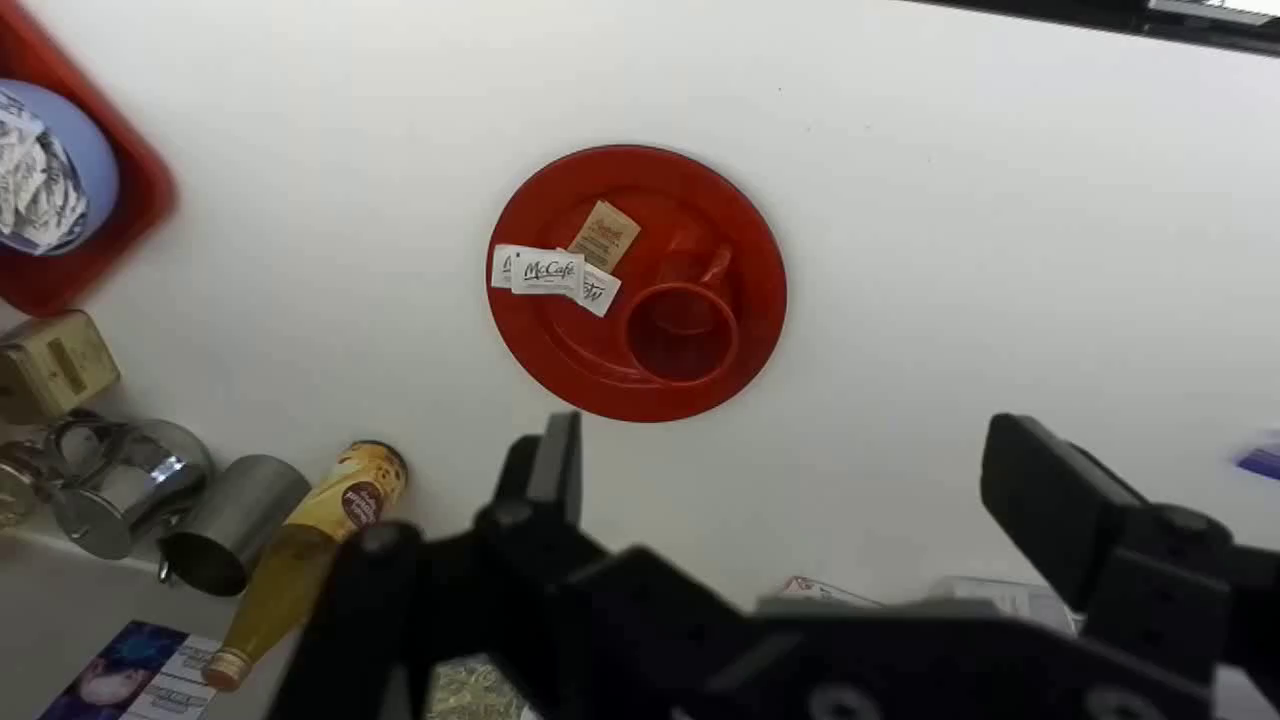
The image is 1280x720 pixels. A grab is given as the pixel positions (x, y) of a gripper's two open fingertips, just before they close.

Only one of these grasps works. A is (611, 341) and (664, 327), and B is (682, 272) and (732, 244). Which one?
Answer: A

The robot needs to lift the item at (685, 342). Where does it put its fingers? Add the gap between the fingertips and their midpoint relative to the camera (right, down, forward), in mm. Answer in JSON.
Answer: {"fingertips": [[693, 297], [749, 282]], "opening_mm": 46, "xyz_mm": [64, -54, 575]}

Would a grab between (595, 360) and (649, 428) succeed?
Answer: No

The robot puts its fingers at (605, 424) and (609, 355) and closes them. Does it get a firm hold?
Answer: Yes

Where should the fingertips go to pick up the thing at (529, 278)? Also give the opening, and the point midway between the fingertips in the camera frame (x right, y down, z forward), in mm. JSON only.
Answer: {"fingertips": [[488, 226], [583, 269]], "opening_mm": 90, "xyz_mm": [-90, -97, 642]}

